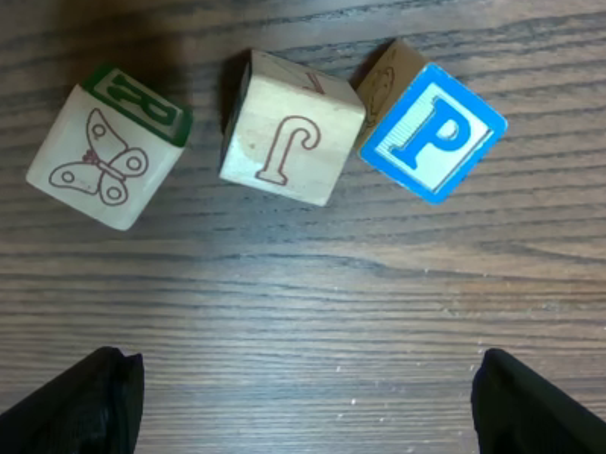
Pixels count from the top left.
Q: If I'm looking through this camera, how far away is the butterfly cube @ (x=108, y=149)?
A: 0.122 meters.
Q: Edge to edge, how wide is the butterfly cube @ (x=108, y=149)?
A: 0.029 meters.
